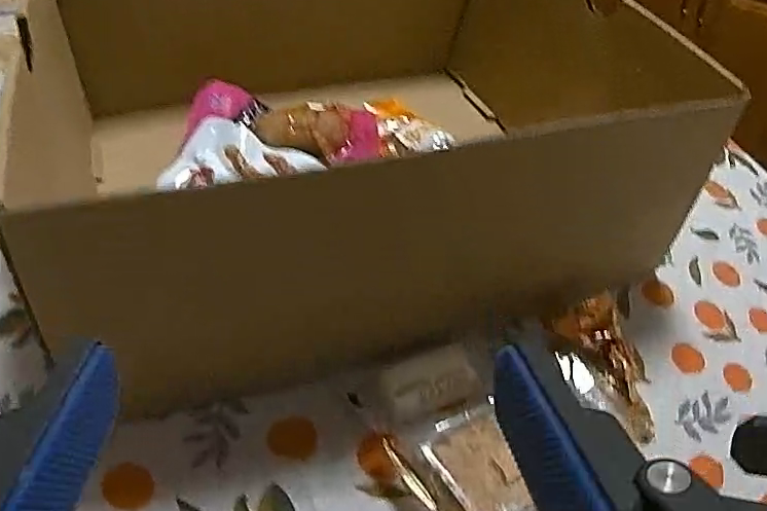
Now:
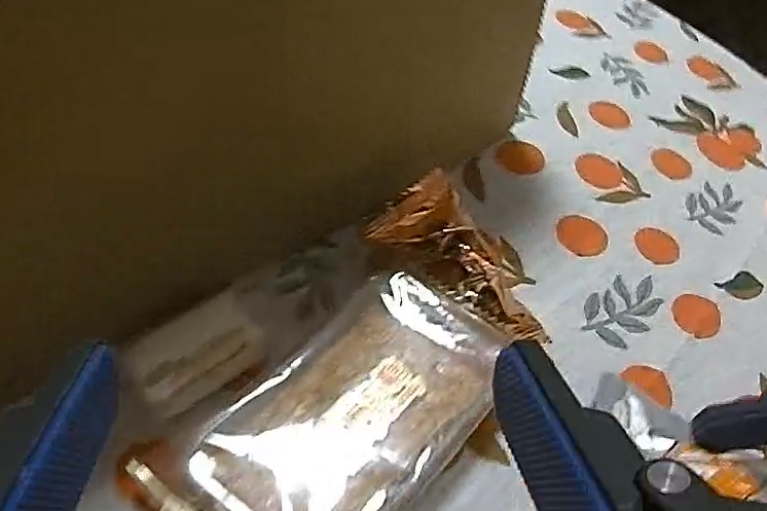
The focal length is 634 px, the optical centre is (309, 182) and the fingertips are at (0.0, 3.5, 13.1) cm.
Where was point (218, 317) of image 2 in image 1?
[450, 359]
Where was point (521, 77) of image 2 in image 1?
[673, 237]
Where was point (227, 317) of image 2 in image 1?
[456, 360]
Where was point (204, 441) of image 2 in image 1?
[424, 441]
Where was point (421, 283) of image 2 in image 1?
[583, 365]
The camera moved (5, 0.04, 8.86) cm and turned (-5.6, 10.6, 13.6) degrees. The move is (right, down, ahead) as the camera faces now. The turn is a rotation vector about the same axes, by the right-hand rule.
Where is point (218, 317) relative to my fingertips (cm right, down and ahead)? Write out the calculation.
Match in image 1: (450, 359)
Lens distortion: too large to triangulate
Estimated depth: about 17.6 cm
Right of the camera = (x - centre x) * depth / focal length = (218 - 309) * 17.6 / 634 = -2.5 cm
Down from the camera = (y - centre y) * depth / focal length = (317 - 182) * 17.6 / 634 = 3.7 cm
From the fingertips = (right, down, depth) - fingertips = (-2.5, 3.7, 17.6) - (0.0, 3.5, 13.1) = (-2.5, 0.2, 4.5) cm
Between the fingers? no
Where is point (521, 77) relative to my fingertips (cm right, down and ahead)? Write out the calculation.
Match in image 1: (673, 237)
Lens distortion: large, but it mostly cancels out here
Without the rotation = (673, 237) rotated by (5.6, -10.6, -13.6) degrees = (527, 106)
Shift in y = 106 - 77 = 29 px
Pixels from centre = 106 - 182 = -76 px
Depth = (focal length * move down - pixels from centre * move ahead) / shift = (634 * 0.04 - (-76) * 8.86) / 29 = (25.36 - (-673.36)) / 29 = 698.72 / 29 = 24.1 cm
Right of the camera: about 8.5 cm
Down from the camera: about -4.2 cm
From the fingertips = (right, down, depth) - fingertips = (8.5, -4.2, 24.1) - (0.0, 3.5, 13.1) = (8.5, -7.7, 11.0) cm
Between the fingers? no
